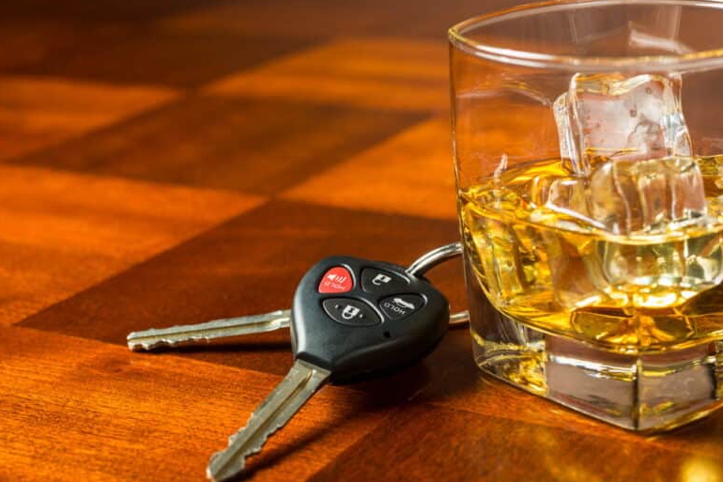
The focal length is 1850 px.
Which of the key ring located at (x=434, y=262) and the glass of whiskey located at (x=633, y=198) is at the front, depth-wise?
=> the glass of whiskey
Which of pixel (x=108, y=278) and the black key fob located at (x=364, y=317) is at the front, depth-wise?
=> the black key fob located at (x=364, y=317)
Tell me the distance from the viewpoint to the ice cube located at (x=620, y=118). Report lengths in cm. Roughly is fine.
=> 42 centimeters
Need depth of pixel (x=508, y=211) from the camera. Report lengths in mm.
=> 416 millimeters
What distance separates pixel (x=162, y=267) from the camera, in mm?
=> 540 millimeters
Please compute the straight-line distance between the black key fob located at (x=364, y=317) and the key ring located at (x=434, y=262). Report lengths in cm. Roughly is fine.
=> 3 centimeters
